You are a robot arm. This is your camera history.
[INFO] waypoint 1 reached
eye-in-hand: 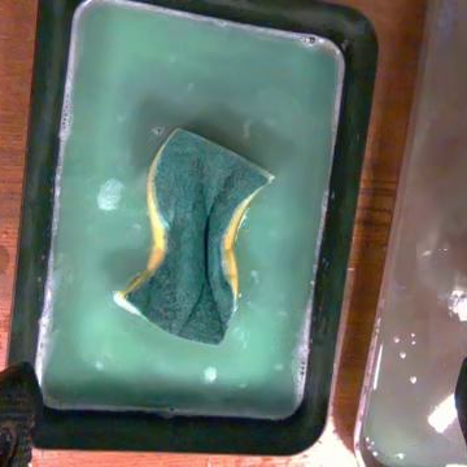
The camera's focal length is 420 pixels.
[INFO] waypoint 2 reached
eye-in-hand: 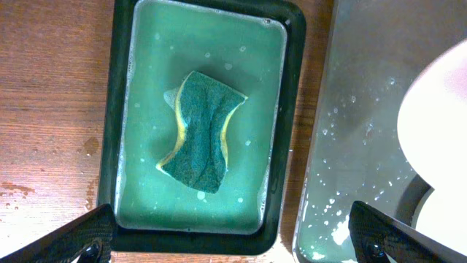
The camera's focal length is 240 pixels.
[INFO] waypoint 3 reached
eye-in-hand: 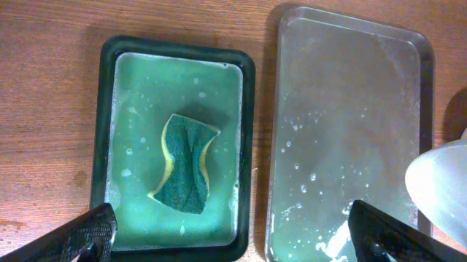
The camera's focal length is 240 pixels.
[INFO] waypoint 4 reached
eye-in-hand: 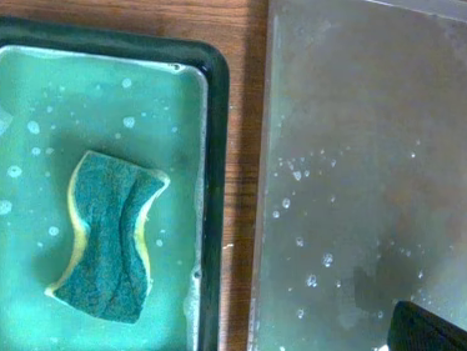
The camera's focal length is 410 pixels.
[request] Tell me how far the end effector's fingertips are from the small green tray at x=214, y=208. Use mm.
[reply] 236 mm in a straight line.
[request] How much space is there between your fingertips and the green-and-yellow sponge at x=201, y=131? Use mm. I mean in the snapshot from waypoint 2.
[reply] Approximately 169 mm.
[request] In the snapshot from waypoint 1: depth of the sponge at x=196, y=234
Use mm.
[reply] 257 mm.
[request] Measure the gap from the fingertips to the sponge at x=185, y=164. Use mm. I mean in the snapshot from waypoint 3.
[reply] Looks like 219 mm.
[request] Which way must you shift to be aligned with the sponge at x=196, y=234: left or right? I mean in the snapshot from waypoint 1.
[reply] left
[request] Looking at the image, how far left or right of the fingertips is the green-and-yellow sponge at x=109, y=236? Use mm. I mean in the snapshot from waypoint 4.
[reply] Approximately 63 mm left.
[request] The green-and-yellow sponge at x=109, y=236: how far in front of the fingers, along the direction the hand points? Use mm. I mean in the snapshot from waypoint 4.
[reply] Approx. 185 mm.
